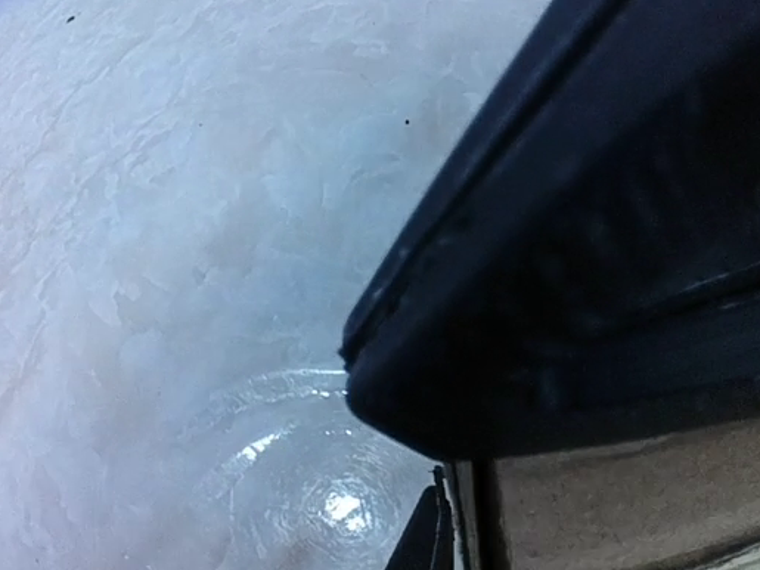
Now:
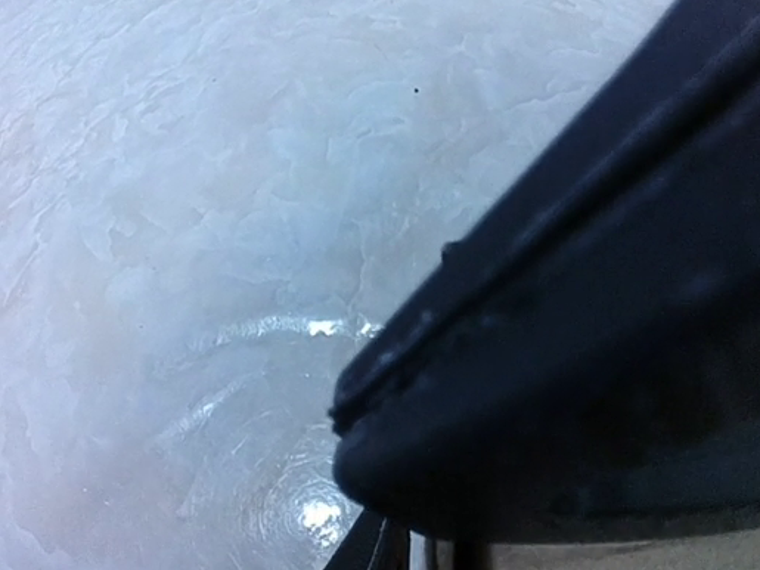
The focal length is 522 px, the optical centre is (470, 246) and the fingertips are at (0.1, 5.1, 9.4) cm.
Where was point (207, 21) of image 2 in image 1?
[187, 59]
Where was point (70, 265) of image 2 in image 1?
[80, 332]
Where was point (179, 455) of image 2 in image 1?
[213, 516]
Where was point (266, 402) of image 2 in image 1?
[291, 461]
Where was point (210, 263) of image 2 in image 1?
[218, 324]
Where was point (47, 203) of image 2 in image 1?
[49, 267]
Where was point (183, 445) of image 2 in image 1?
[216, 506]
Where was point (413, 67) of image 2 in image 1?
[402, 95]
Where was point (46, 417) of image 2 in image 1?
[78, 487]
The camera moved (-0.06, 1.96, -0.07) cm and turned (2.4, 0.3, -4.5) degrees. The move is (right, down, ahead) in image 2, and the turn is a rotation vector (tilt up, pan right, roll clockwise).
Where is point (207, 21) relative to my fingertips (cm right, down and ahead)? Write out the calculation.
Same point in image 1: (187, 59)
Lens distortion: too large to triangulate
Depth ≈ 22.3 cm
Right of the camera ≈ -13.3 cm
Down from the camera ≈ -11.3 cm
From the fingertips = (right, down, depth) - fingertips = (-13.3, -11.3, 22.3) - (0.1, 5.1, 9.4) = (-13.4, -16.4, 12.9) cm
Would the fingertips close on that exact spot? no
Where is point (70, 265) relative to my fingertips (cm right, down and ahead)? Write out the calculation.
Same point in image 1: (80, 332)
Lens distortion: too large to triangulate
Depth ≈ 15.1 cm
Right of the camera ≈ -14.6 cm
Down from the camera ≈ 0.7 cm
From the fingertips = (right, down, depth) - fingertips = (-14.6, 0.7, 15.1) - (0.1, 5.1, 9.4) = (-14.7, -4.4, 5.7) cm
Would the fingertips close on that exact spot? no
